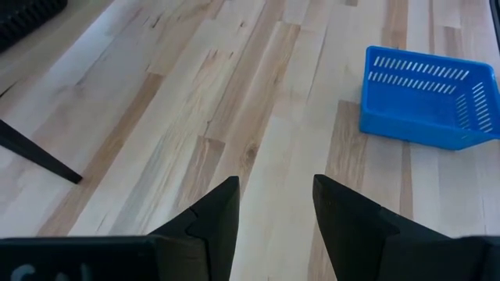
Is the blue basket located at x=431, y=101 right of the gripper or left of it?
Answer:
right
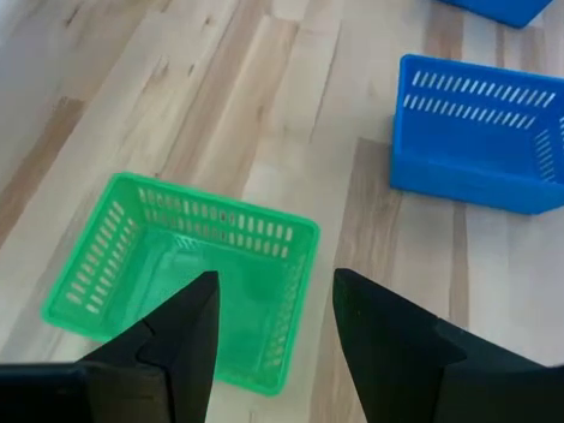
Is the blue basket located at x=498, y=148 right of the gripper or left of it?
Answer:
right
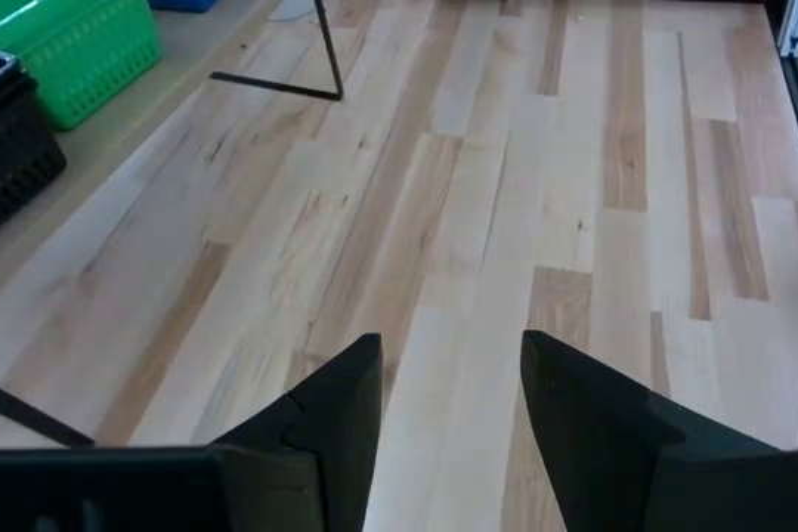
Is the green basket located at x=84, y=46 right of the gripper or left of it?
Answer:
left
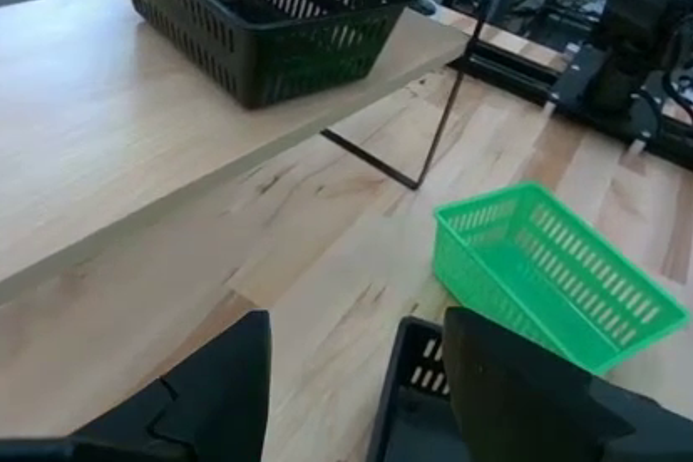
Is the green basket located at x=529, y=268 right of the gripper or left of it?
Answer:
right
